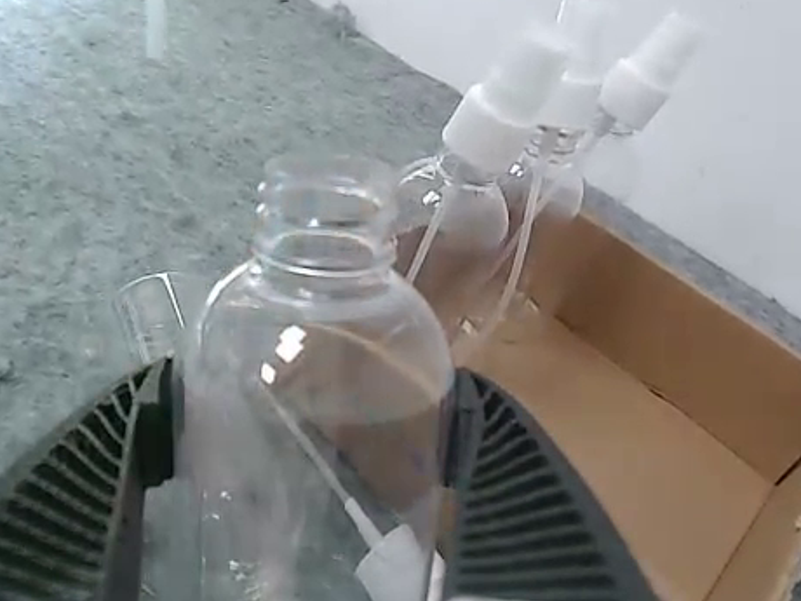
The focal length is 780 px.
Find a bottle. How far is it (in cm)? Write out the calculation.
Pixel: (319, 368)
Edges: (183, 395), (448, 405)
Span in pixels = √((448 − 183)² + (405 − 395)²) = 265 px
Physical span ≈ 4.0 cm
Distance from the camera = focal length × physical span / span in pixels = 780 × 4.0 / 265 = 11.8 cm
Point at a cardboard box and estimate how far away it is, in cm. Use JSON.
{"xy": [690, 420], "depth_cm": 33.8}
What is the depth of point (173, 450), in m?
0.123
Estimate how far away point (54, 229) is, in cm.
32.7
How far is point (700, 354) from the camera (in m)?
0.326
